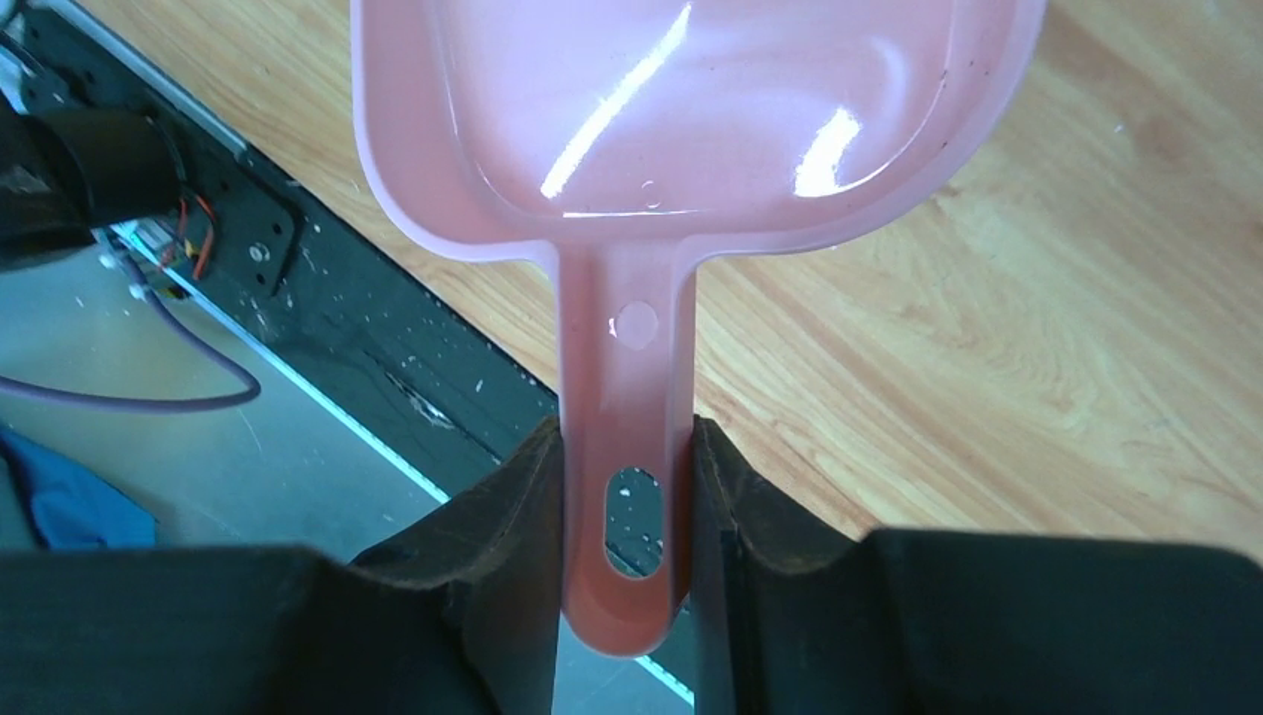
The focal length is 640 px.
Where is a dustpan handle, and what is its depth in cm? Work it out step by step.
Pixel: (624, 289)
Edge pixels: (621, 249), (637, 654)
Apparent size = sqrt((637 - 621)^2 + (654 - 249)^2) = 405 px
True size ≈ 7.9 cm
Distance = focal length * true size / apparent size = 640 * 7.9 / 405 = 12.5 cm
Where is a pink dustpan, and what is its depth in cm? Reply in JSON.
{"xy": [615, 140], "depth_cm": 14.1}
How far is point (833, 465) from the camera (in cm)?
32.5
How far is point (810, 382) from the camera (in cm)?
31.1
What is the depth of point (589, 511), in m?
0.127
